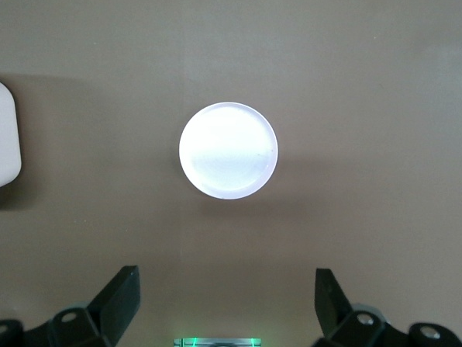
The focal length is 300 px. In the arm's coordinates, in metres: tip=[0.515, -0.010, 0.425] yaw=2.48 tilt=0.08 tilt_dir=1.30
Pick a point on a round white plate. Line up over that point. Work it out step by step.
Round white plate: pixel (228, 144)
Going straight down, the gripper lands at: (235, 155)
Gap right in the image ≈ -0.014 m
Gap up in the image ≈ 0.021 m
Image right, in the arm's axes = (cos(yaw), sin(yaw)) = (cos(2.48), sin(2.48)) = (-0.789, 0.614)
Image up, in the arm's axes = (-sin(yaw), cos(yaw)) = (-0.614, -0.789)
Move = gap right × image right + gap up × image up = -0.014 × (-0.789, 0.614) + 0.021 × (-0.614, -0.789) = (-0.002, -0.025) m
Goal = tip + move = (0.515, -0.010) + (-0.002, -0.025) = (0.513, -0.035) m
Length of the move = √((-0.002)² + (-0.025)²) = 0.025 m
Lined up already (within 0.02 m)? 0.025 ≥ 0.02, so no
